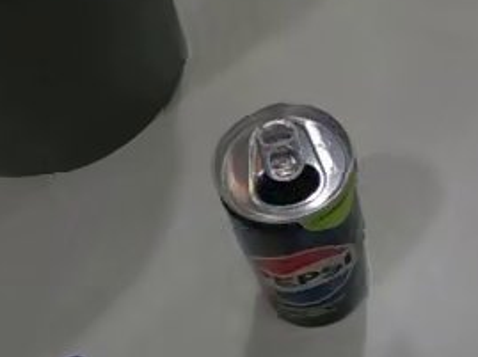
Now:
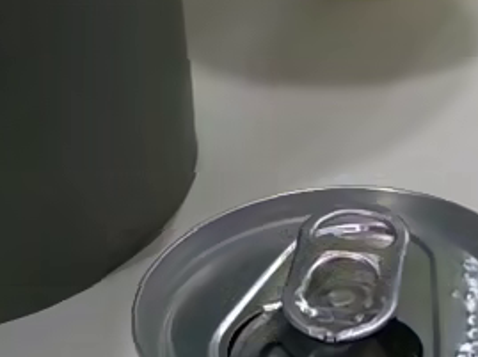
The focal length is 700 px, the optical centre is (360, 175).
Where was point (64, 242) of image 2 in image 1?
[123, 111]
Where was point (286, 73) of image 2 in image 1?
out of view
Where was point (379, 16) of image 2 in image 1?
out of view
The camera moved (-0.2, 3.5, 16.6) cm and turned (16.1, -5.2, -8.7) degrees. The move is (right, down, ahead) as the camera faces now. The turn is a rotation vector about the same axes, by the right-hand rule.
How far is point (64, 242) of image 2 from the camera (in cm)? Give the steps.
Same point in image 1: (123, 111)
Lens distortion: small
Without the rotation = (123, 111) rotated by (-16.1, 5.2, 8.7) degrees = (188, 278)
Parallax in x = 188 - 64 = 124 px
Pixels from centre = 188 - 360 = -172 px
Depth = (focal length * move right - pixels from centre * move ahead) / parallax = (700 * (-0.2) - (-172) * 16.6) / 124 = (-140 - (-2855.2)) / 124 = 2715.2 / 124 = 21.9 cm
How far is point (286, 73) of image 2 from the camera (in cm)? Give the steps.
Same point in image 1: out of view, so can't triangulate
Depth ≈ 32.9 cm
